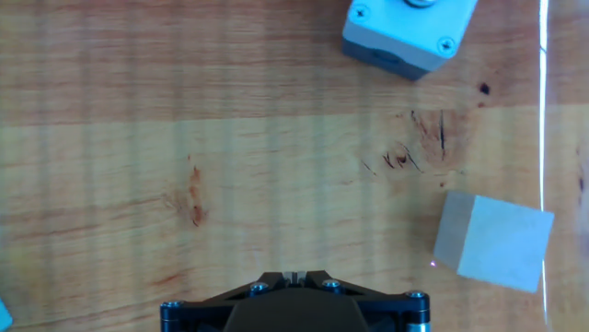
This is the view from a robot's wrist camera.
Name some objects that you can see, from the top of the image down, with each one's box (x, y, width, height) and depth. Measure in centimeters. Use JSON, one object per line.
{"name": "white cube", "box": [342, 0, 135, 80], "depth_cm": 27.0}
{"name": "white cube", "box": [434, 192, 120, 100], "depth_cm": 29.7}

